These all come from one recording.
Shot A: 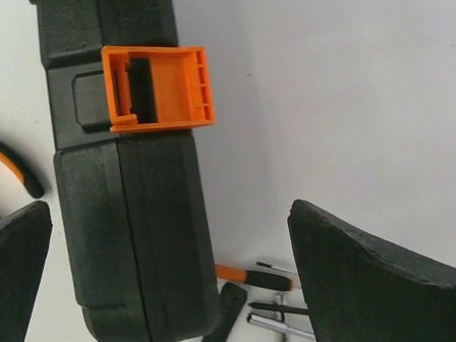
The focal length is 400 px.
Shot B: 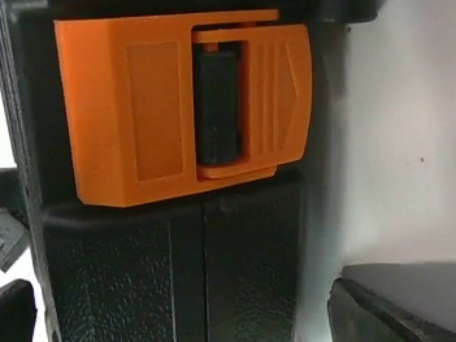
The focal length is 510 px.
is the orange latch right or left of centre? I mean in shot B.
Left
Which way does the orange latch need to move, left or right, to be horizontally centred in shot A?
Right
